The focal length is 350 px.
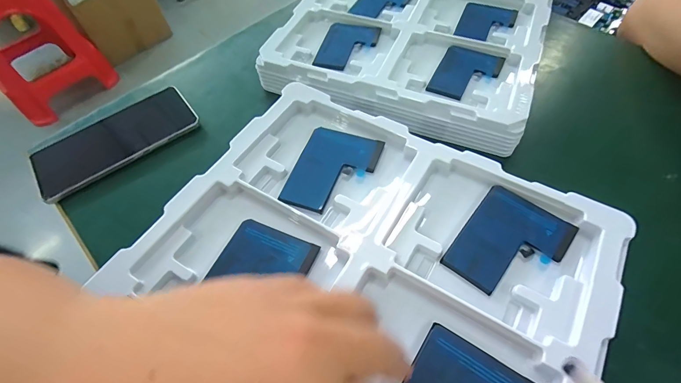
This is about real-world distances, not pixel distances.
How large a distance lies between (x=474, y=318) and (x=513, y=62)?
0.278m

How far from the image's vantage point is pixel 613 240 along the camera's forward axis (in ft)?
0.728

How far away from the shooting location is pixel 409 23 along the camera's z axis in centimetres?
40.1

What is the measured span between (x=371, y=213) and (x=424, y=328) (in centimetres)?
8.1

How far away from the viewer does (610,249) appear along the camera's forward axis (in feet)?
0.718

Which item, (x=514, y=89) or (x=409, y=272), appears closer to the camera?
(x=409, y=272)

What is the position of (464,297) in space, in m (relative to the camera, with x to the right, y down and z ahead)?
(0.076, 0.065, 0.216)

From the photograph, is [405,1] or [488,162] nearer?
[488,162]

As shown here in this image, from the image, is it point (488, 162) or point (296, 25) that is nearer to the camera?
point (488, 162)

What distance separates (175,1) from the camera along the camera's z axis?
227.8 centimetres

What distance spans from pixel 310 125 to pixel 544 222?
19.6 centimetres

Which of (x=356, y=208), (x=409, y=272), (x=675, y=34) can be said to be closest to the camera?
(x=409, y=272)

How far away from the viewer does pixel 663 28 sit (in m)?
0.385

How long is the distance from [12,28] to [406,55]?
232.2cm

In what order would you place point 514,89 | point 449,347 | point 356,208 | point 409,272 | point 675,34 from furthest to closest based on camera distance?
1. point 675,34
2. point 514,89
3. point 356,208
4. point 409,272
5. point 449,347

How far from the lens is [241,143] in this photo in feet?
0.921

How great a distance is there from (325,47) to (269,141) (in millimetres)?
171

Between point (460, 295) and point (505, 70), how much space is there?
25.5 centimetres

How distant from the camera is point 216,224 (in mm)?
258

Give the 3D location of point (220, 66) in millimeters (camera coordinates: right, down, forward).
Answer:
(-161, -168, 470)

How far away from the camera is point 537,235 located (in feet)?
0.758

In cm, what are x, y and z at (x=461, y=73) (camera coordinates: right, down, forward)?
(12.4, -12.1, 35.9)

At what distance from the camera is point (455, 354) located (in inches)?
7.68
